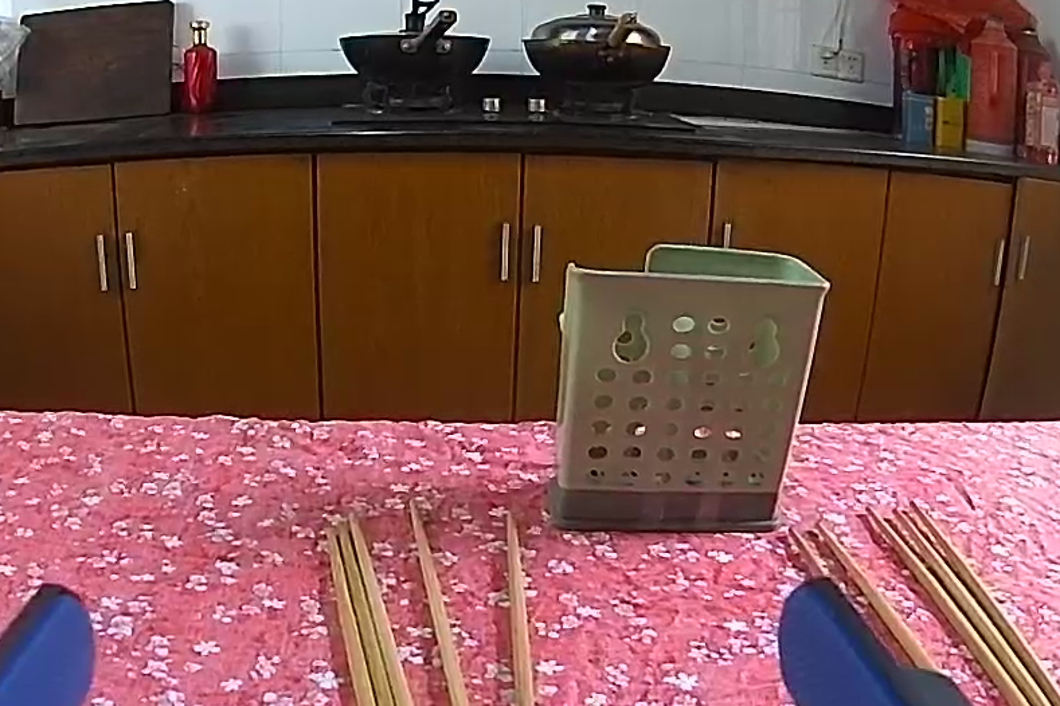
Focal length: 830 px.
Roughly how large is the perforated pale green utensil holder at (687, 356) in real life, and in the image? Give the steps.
True span ≈ 15.8 cm
Edges: (677, 528), (698, 245)
Apparent span = √((698 - 677)² + (528 - 245)²) = 284 px
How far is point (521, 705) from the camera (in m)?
0.30
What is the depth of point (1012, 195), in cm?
157.2
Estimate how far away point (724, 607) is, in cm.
36.9
